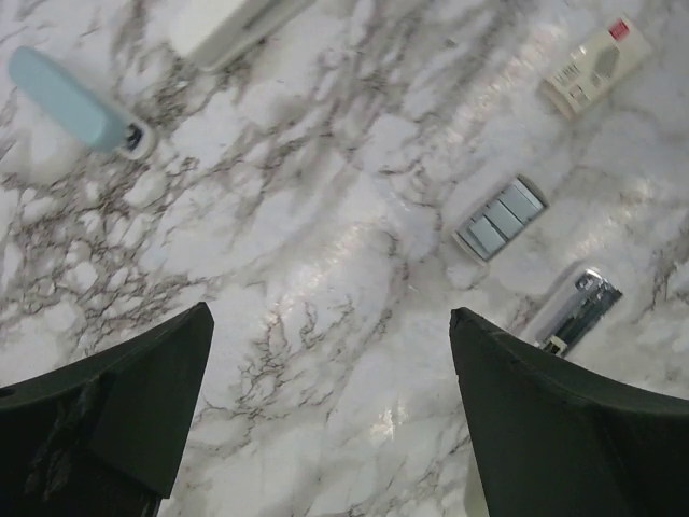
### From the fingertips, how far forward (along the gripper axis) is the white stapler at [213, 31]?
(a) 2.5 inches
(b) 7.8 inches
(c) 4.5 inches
b

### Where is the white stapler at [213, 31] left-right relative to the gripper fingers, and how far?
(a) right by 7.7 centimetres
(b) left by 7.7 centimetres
b

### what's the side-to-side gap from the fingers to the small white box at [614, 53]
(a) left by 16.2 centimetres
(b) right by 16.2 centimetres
b

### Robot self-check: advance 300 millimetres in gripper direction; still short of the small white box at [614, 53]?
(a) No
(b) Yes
a

